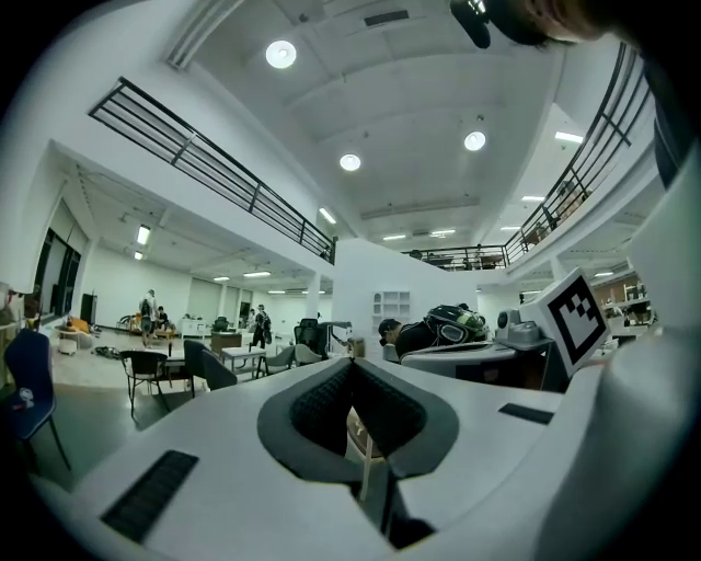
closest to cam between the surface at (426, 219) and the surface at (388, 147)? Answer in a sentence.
The surface at (388, 147) is closer.
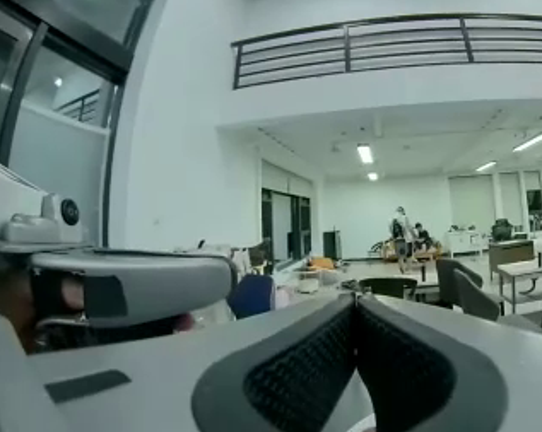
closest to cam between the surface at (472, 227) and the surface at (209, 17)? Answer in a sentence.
The surface at (209, 17) is closer.
